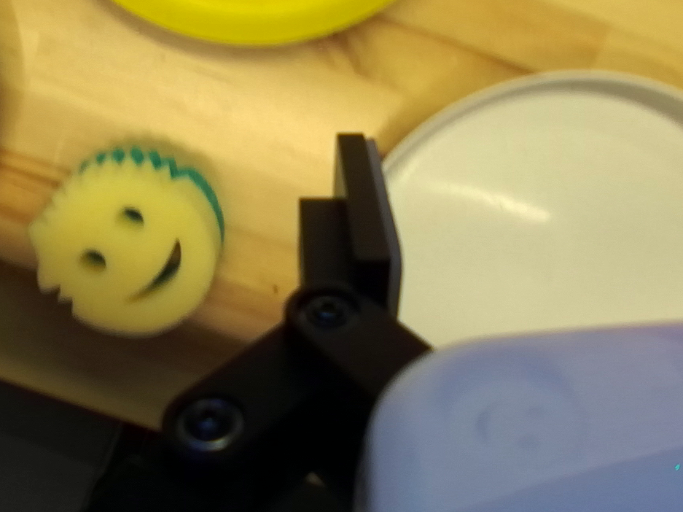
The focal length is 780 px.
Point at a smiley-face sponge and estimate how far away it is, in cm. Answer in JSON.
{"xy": [126, 233], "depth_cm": 42.1}
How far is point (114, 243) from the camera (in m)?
0.42
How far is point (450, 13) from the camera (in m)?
0.41
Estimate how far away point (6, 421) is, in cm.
50.5
